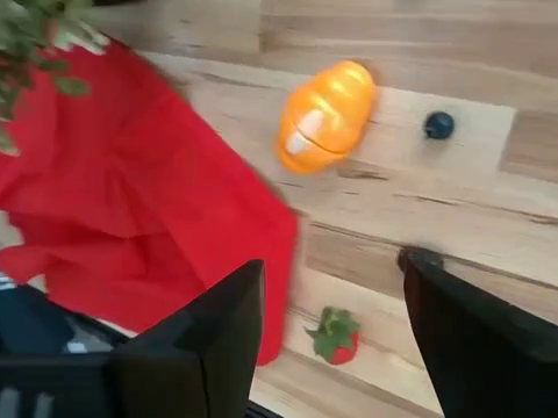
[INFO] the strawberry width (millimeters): 32
